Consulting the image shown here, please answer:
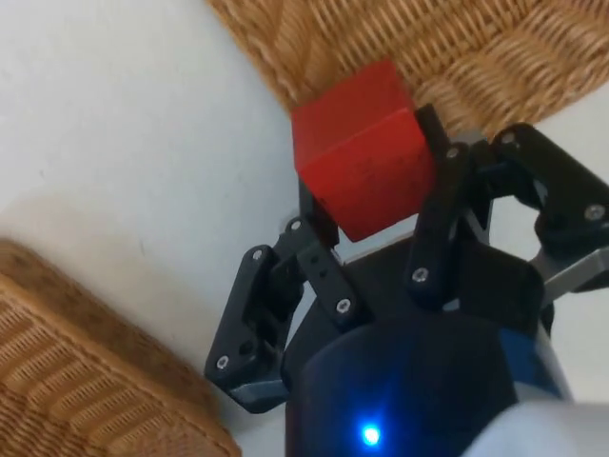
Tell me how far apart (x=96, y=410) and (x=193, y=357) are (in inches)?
4.52

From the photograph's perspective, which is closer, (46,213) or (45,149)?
(45,149)

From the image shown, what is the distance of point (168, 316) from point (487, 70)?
0.31 metres

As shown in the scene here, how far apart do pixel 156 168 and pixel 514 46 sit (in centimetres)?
23.4

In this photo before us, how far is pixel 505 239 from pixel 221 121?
22.2 centimetres

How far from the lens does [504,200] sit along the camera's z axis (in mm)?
407

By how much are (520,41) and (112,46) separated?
0.753ft

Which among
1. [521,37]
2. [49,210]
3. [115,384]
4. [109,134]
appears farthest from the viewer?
[115,384]

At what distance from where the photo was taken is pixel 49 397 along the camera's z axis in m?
0.53

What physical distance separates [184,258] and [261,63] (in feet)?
0.66

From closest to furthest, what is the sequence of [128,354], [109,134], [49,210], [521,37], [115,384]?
[521,37], [109,134], [49,210], [128,354], [115,384]

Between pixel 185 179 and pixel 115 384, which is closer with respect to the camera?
pixel 185 179

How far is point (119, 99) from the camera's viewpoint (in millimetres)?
362

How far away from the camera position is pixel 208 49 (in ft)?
1.12

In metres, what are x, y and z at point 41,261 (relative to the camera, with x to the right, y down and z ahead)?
(-0.199, 0.017, 0.439)

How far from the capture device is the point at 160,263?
44.5cm

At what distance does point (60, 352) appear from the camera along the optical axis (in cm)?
49.6

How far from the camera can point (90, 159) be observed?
389 mm

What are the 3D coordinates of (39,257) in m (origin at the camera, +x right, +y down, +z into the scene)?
(-0.201, 0.014, 0.439)

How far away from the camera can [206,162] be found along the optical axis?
0.39m

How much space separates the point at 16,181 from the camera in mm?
399

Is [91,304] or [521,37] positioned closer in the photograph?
[521,37]

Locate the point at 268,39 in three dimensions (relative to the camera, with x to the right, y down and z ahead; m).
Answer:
(-0.018, -0.096, 0.280)
